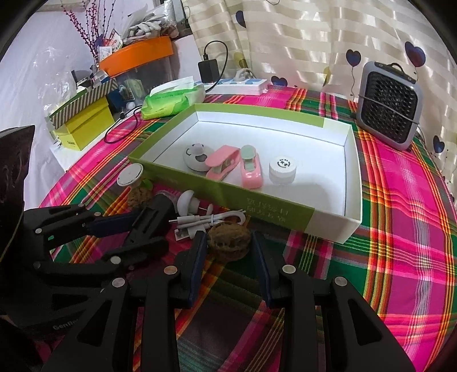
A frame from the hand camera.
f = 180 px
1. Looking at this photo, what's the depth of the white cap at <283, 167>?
16.0 cm or so.
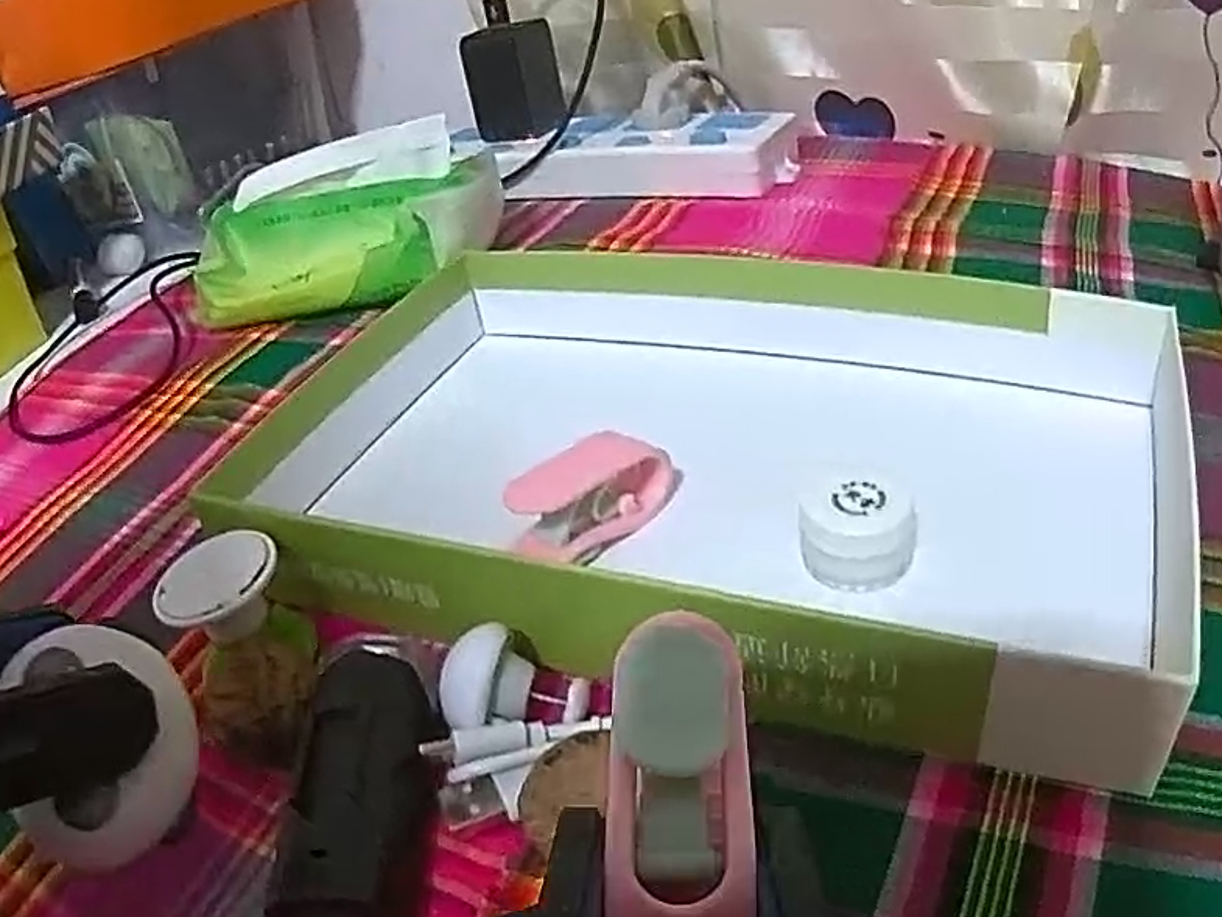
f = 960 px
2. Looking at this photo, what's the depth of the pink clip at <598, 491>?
23.4 cm or so.
